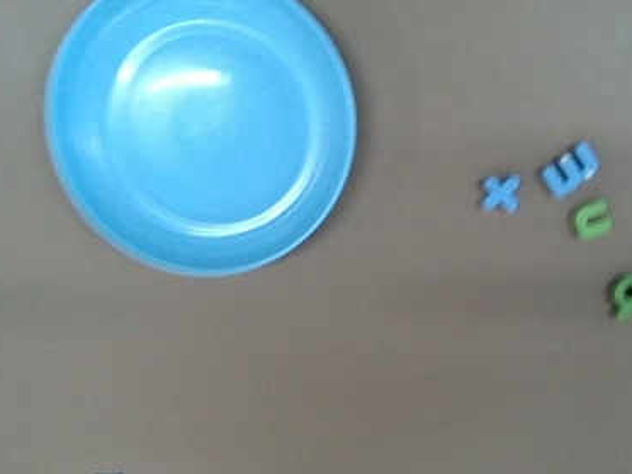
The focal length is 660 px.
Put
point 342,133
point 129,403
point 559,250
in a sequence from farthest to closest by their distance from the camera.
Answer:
1. point 129,403
2. point 559,250
3. point 342,133

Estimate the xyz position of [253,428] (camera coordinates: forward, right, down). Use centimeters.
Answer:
(51.2, -4.8, 15.0)

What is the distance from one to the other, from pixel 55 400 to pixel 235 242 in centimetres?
19.3

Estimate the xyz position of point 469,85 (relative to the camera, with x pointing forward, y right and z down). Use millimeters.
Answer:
(452, 106, -104)

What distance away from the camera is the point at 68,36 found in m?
0.427

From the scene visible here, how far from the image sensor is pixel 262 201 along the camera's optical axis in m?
0.466

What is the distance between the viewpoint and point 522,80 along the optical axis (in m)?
0.450

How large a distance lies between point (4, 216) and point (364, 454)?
0.321 m

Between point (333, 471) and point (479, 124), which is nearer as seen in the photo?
point (479, 124)

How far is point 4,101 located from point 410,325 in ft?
1.065

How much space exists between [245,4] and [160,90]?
81 mm

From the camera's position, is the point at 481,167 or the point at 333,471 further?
the point at 333,471

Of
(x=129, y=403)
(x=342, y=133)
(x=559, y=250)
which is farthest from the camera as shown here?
(x=129, y=403)

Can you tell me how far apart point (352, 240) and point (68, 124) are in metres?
0.206

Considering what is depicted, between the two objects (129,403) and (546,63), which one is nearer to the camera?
(546,63)

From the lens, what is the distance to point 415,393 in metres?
0.501

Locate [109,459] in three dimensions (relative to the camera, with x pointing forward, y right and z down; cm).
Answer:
(52.2, -16.2, 17.6)

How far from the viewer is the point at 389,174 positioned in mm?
466

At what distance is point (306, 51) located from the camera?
43.6 cm

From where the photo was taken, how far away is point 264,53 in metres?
0.446

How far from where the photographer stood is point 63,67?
1.423ft

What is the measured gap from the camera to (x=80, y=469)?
0.525m

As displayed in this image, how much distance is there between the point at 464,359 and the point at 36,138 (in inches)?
13.64
